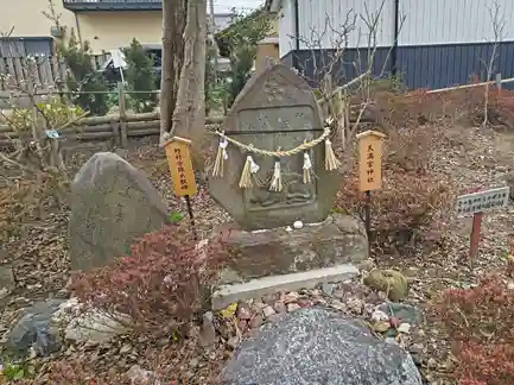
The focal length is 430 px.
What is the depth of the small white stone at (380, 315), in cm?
288.7
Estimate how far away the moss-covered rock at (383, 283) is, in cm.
320.5
